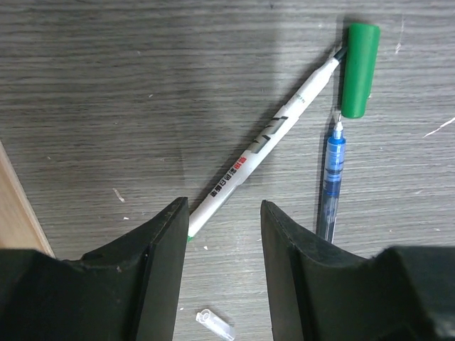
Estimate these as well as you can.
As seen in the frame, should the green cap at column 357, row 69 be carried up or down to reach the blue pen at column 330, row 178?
down

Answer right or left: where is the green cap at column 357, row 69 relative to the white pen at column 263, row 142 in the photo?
right

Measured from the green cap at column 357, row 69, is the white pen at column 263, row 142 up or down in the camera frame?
down

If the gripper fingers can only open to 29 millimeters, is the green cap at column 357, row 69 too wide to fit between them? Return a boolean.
false

